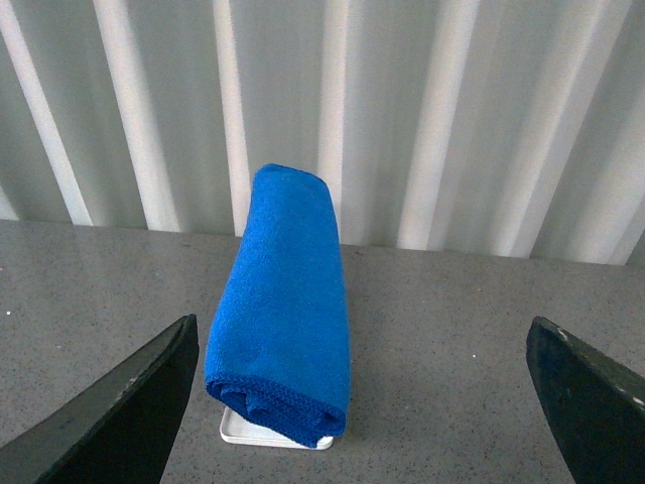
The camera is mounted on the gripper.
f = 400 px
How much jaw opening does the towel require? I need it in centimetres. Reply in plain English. Around 10.3cm across.
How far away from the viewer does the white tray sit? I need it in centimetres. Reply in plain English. Its depth is about 37.3cm.
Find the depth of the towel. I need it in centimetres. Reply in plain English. The depth is 26.6cm.
